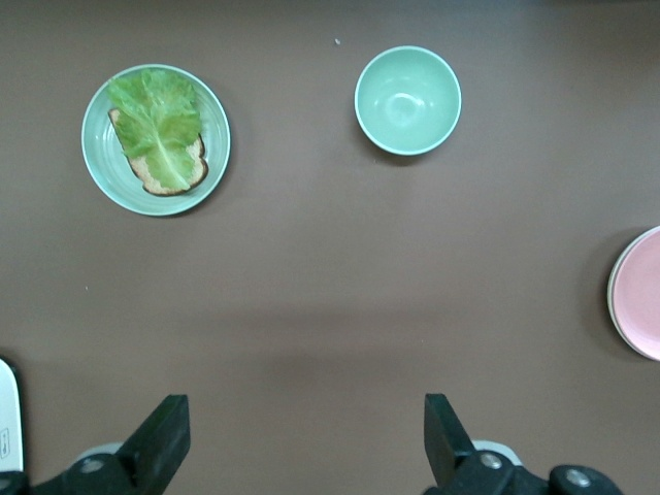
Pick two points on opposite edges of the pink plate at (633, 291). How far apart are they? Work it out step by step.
Actual size ≈ 14.7 cm
Edge pixels: (634, 241), (634, 348)
Apparent size = 348 - 241 = 107 px
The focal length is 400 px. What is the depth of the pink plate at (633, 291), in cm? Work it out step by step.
Depth = focal length · actual size / apparent size = 400 · 14.7 / 107 = 55.0 cm
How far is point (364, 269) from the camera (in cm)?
56.7
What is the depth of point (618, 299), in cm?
55.1
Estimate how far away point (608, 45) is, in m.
0.548
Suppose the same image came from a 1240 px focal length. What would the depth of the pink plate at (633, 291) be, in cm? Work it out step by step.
Depth = focal length · actual size / apparent size = 1240 · 14.7 / 107 = 170.4 cm
